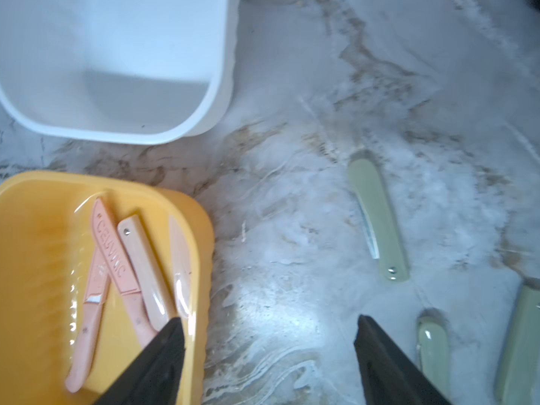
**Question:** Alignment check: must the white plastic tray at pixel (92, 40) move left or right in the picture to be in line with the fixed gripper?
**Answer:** Right.

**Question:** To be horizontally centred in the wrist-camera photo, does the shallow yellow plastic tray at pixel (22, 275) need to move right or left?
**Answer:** Right.

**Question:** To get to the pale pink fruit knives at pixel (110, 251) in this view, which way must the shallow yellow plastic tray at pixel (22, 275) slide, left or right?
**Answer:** Right.

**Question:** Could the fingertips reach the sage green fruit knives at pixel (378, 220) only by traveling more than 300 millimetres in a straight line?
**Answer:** No.

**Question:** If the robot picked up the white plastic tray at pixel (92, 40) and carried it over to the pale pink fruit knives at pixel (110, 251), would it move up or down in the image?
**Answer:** Down.

